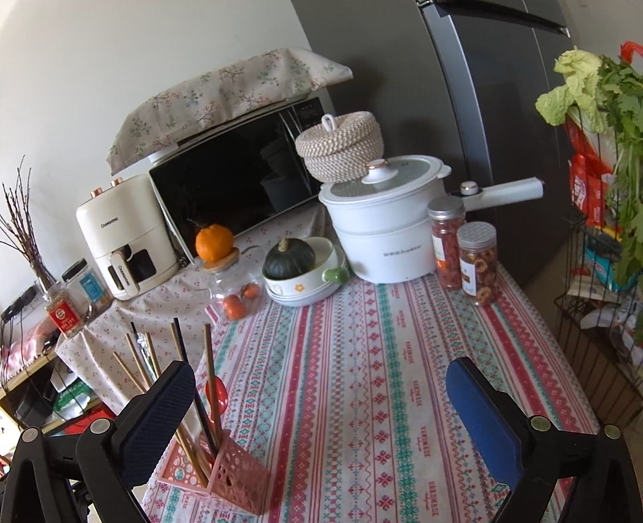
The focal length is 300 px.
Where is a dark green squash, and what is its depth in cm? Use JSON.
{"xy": [291, 258], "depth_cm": 56.7}
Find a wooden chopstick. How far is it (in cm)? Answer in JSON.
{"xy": [213, 398], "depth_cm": 25.3}
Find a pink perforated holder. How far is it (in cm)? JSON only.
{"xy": [237, 478], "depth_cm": 25.1}
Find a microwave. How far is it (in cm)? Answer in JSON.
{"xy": [237, 175], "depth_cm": 66.9}
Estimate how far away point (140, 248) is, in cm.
66.9
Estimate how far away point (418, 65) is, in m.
0.551
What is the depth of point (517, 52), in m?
0.496
